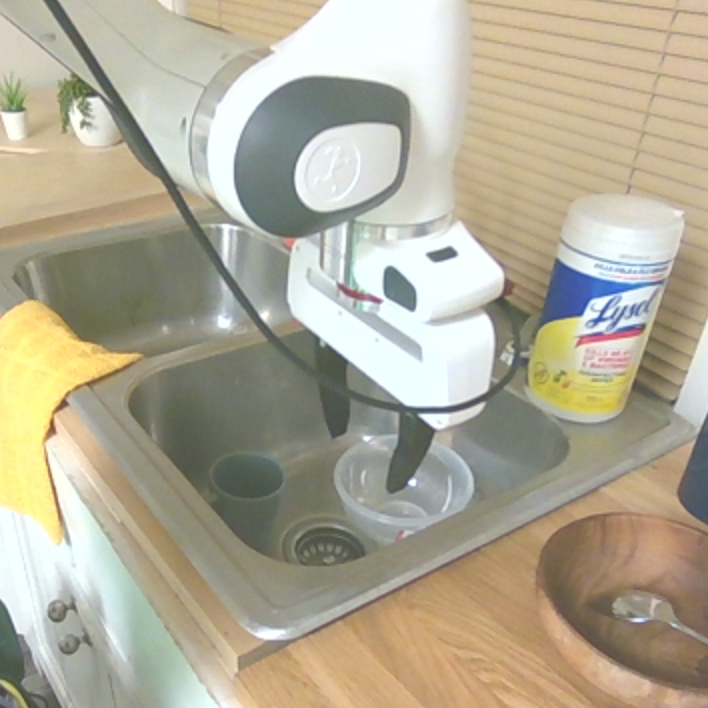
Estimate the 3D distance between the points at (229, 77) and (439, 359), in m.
0.20
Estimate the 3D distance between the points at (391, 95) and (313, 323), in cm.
22.7
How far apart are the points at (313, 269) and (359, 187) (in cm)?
17.5
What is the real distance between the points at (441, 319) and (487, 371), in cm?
5.0
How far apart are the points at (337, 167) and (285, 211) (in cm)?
3.5
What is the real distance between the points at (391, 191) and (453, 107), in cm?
6.5
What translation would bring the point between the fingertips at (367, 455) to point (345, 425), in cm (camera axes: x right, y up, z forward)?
-1.5, 2.6, 2.6
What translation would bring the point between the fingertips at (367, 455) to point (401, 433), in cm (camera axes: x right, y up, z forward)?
1.4, 1.7, -7.5
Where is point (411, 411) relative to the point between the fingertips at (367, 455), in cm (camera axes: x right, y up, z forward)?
1.8, 3.2, -9.5
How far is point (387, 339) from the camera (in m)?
0.54
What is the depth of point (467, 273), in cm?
48.0
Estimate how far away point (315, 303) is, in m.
0.61
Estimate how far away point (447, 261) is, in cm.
48.5
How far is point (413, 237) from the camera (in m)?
0.49
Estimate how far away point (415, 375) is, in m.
0.52
